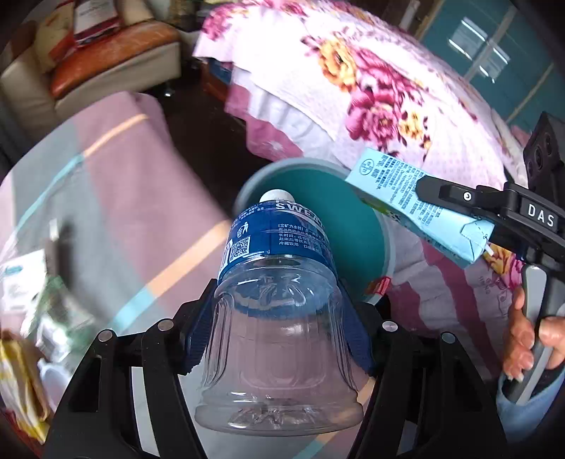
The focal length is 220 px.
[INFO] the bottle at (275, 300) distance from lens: 8.7 centimetres
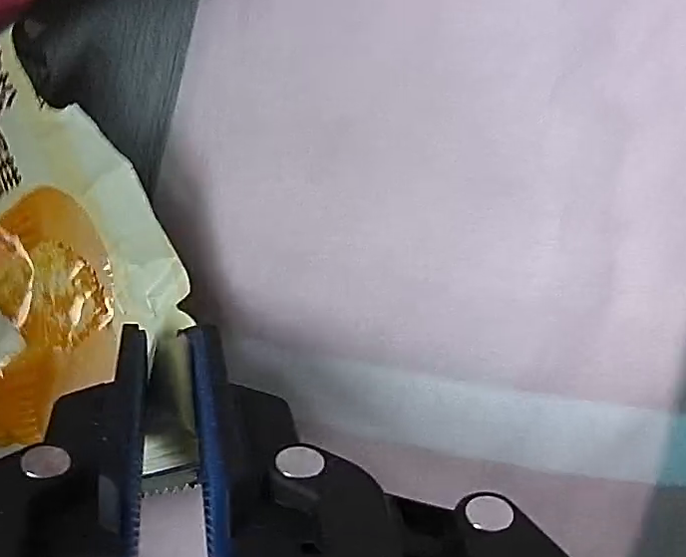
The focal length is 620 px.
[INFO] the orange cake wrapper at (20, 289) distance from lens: 12.8 centimetres
